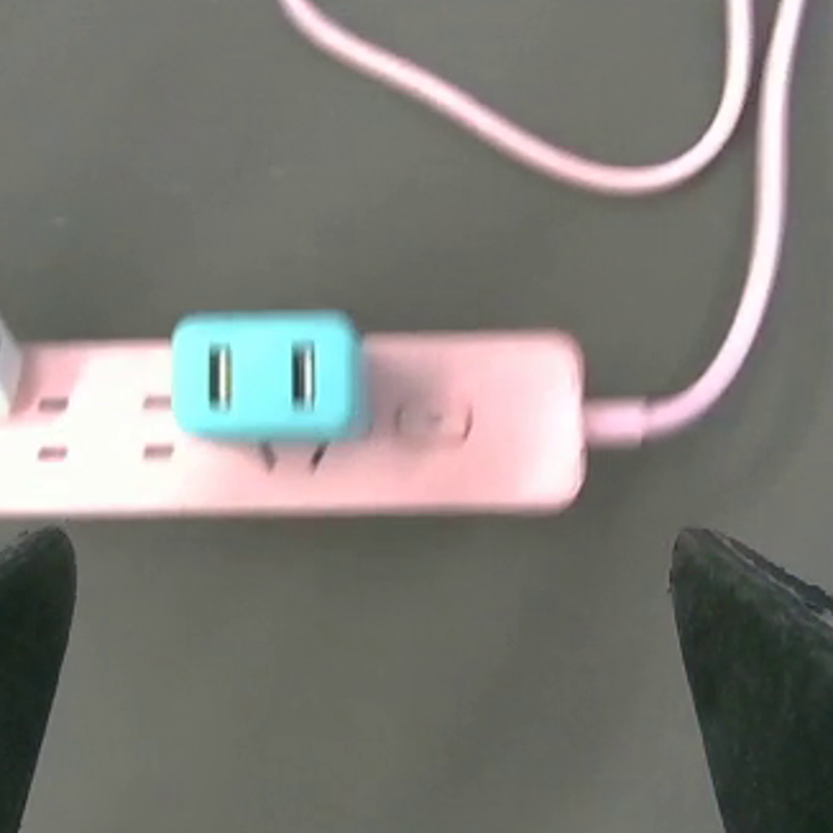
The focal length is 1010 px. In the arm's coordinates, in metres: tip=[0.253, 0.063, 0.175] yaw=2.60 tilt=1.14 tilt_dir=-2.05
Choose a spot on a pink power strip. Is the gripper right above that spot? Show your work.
Pink power strip: pixel (479, 412)
Spot straight below the gripper: (452, 623)
Gap right in the picture ≈ 0.012 m
Gap up in the picture ≈ 0.048 m
Picture right, in the arm's axes = (cos(yaw), sin(yaw)) = (cos(2.60), sin(2.60)) = (-0.857, 0.516)
Picture up, in the arm's axes = (-sin(yaw), cos(yaw)) = (-0.516, -0.857)
Move = gap right × picture right + gap up × picture up = 0.012 × (-0.857, 0.516) + 0.048 × (-0.516, -0.857) = (-0.035, -0.035) m
Target = tip + move = (0.253, 0.063) + (-0.035, -0.035) = (0.218, 0.028) m
Length of the move = √((-0.035)² + (-0.035)²) = 0.049 m
Lined up (within 0.02 m)? 0.049 ≥ 0.02, so no
